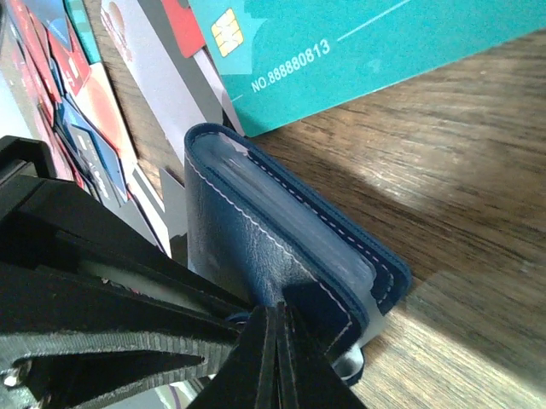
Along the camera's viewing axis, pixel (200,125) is 102 millimeters out.
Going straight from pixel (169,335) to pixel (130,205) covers 165 millimeters.
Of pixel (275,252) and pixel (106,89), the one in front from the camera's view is pixel (275,252).
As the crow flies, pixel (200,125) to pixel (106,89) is 105 millimeters.
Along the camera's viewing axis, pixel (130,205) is 236 millimeters out.
